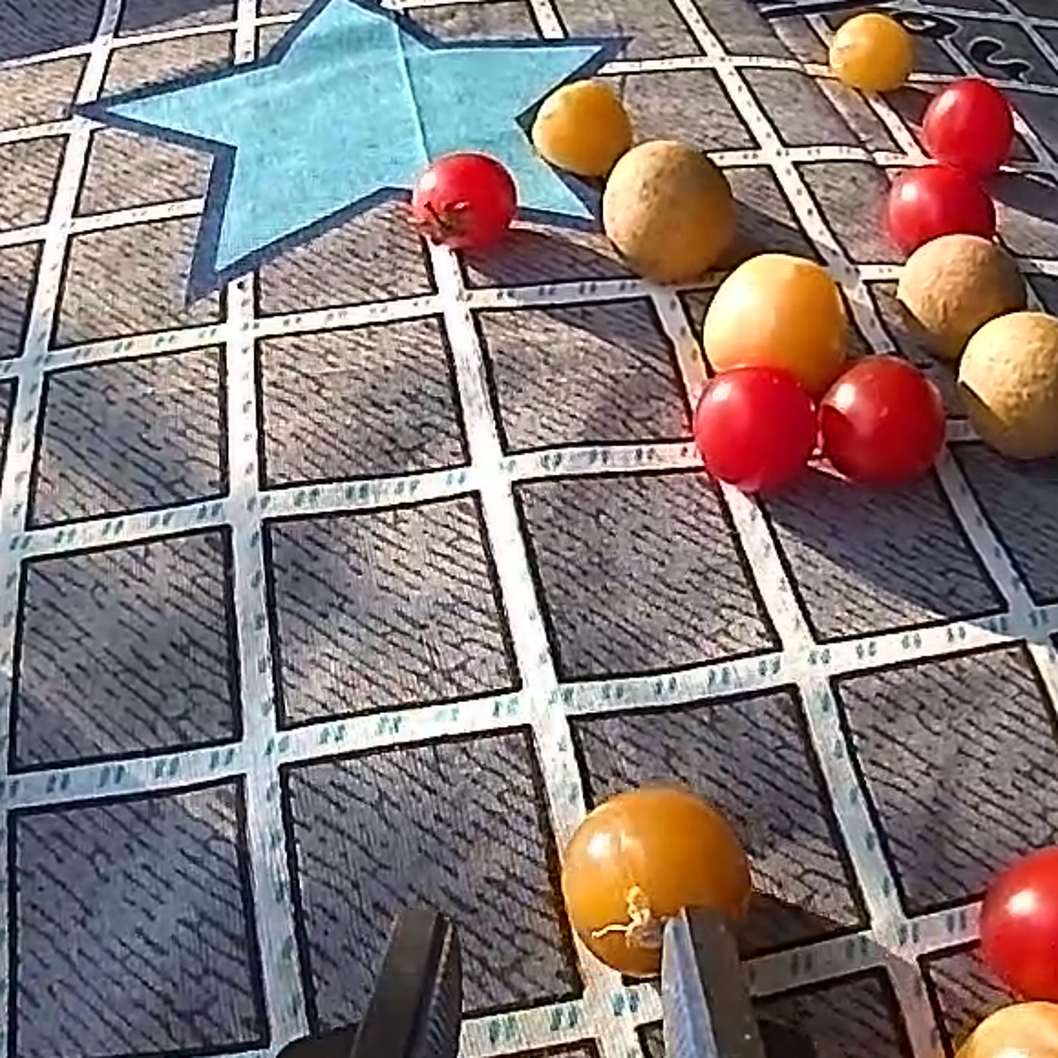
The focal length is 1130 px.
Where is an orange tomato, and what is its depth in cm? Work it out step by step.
Location: (655, 876)
Opposite edges: (568, 923), (729, 826)
Size in pixels = sqrt((729 - 568)^2 + (923 - 826)^2) = 188 px
Real size: about 2.2 cm
Distance from the camera = focal length * real size / size in pixels = 1130 * 2.2 / 188 = 13.2 cm
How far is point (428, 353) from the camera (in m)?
0.190
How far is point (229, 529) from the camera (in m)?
0.168
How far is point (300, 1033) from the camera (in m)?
0.130
